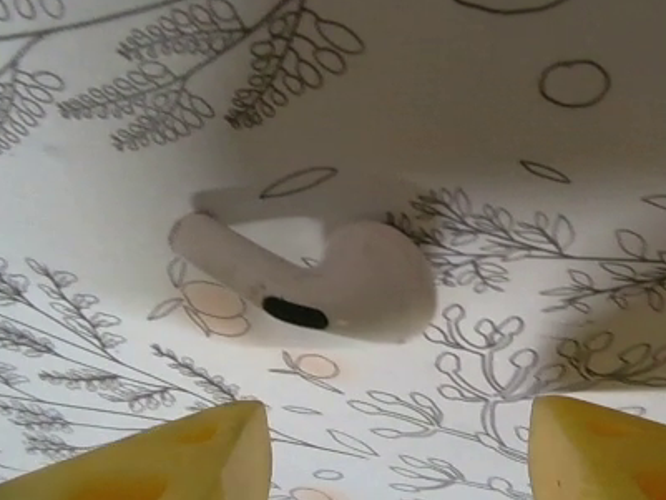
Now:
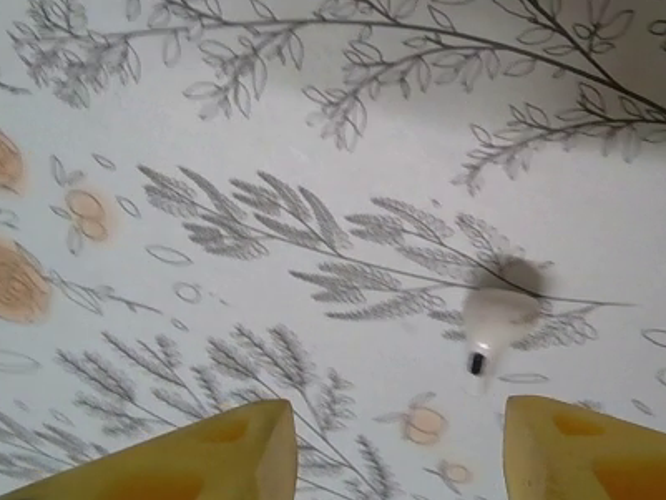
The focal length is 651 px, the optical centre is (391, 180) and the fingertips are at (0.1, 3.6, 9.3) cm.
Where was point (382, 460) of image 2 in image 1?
[208, 372]
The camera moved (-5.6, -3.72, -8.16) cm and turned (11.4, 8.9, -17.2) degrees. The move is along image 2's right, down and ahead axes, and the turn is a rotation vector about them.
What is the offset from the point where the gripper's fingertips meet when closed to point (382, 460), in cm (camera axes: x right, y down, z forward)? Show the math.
Same point in image 1: (208, 372)
Lens distortion: small
With the camera's turn undone = (208, 372) rotated by (-11.4, -8.9, 17.2) degrees = (-4, 450)
Disparity in x = -4 − 382 = -386 px
Pixels from centre = -4 − 391 = -395 px
Depth = (focal length × move right − pixels from centre × move ahead) ÷ disparity = (651 × (-5.6) − (-395) × (-8.16)) ÷ (-386) = (-3645.6 − 3223.2) ÷ (-386) = -6868.8 ÷ (-386) = 17.8 cm
Right of the camera = (x − centre x) × depth ÷ focal length = (382 − 391) × 17.8 ÷ 651 = -0.2 cm
Down from the camera = (y − centre y) × depth ÷ focal length = (460 − 180) × 17.8 ÷ 651 = 7.7 cm
Offset = (right, down, depth) − fingertips = (-0.2, 7.7, 17.8) − (0.1, 3.6, 9.3) = (-0.3, 4.1, 8.5) cm
Is that point where the fingertips would close? no
